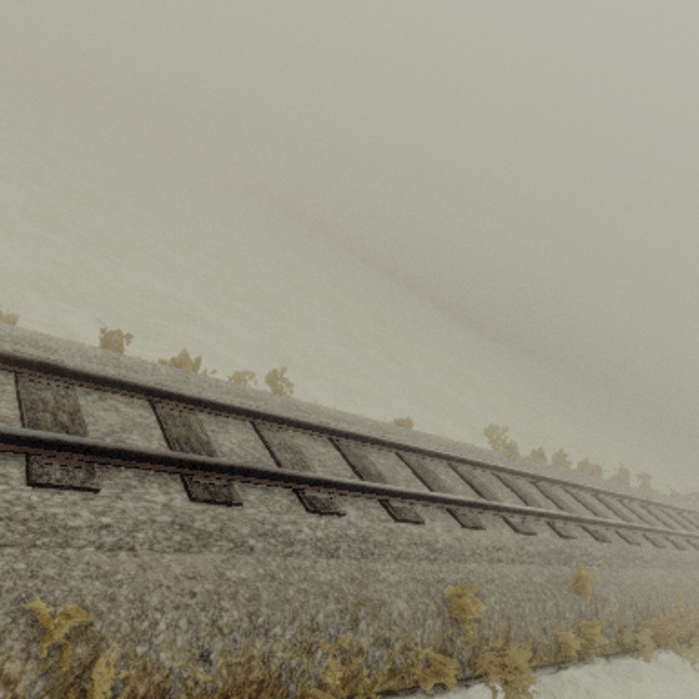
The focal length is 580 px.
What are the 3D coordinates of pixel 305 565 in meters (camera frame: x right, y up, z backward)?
(-0.42, -2.27, -6.16)

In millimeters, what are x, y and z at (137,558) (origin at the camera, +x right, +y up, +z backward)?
(-1755, -1777, -5188)

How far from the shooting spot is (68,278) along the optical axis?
1451 cm

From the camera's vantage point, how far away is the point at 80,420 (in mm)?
6392

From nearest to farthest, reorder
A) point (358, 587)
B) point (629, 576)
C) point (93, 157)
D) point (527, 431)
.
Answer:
point (358, 587), point (629, 576), point (527, 431), point (93, 157)

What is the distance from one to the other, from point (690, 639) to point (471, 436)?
8.40 metres

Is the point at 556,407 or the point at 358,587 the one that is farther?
the point at 556,407

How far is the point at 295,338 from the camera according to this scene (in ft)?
62.5

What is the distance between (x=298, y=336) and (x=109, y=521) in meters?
14.3

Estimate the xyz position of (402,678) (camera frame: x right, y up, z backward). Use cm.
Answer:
(57, -341, -593)

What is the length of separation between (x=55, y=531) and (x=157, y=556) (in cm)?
82

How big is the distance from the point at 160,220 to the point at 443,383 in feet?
46.5

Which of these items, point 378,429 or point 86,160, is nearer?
point 378,429

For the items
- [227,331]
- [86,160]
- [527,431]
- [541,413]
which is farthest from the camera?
[86,160]

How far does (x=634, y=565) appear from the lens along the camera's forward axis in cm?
1109

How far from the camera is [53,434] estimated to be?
18.4 feet

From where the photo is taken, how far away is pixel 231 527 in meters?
5.99

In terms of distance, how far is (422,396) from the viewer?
64.4 feet

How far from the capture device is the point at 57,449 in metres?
5.66

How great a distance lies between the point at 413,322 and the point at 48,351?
2996cm

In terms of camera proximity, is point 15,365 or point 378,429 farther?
point 378,429

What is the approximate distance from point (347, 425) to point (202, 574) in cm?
519
